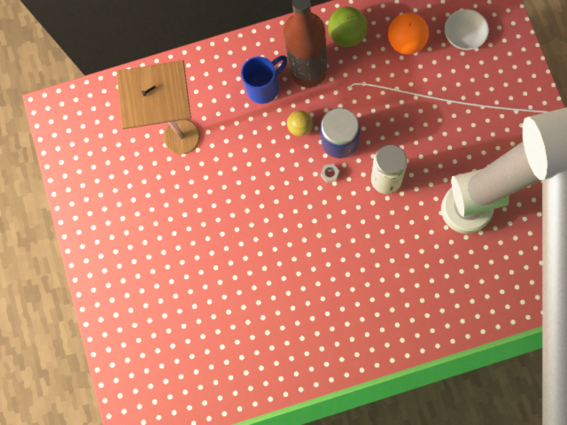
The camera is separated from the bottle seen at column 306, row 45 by 1.41 meters.
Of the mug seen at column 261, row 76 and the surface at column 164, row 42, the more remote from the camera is the surface at column 164, row 42.
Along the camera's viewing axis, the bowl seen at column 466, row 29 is 1.60 meters out.
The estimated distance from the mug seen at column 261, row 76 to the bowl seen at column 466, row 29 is 0.43 meters.
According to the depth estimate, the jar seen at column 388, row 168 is 1.40 meters from the camera.
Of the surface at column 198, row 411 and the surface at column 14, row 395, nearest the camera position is the surface at column 198, row 411.
